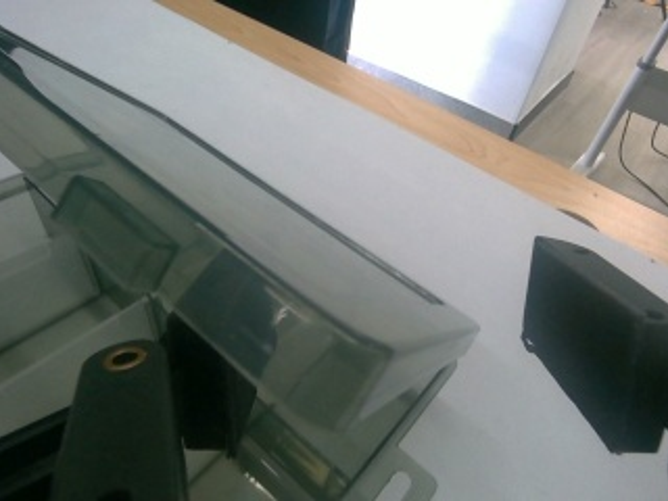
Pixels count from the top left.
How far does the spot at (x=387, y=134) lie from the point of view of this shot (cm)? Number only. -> 35.1
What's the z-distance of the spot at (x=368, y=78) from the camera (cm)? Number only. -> 46.6
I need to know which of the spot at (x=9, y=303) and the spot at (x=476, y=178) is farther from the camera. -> spot at (x=476, y=178)
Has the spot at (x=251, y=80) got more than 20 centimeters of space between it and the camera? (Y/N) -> Y
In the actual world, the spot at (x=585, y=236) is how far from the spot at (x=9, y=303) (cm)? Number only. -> 31.4
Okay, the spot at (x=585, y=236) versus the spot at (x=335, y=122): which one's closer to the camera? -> spot at (x=585, y=236)
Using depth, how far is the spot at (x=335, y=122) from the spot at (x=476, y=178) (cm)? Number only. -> 11.8
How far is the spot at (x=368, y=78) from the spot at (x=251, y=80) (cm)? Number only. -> 13.6
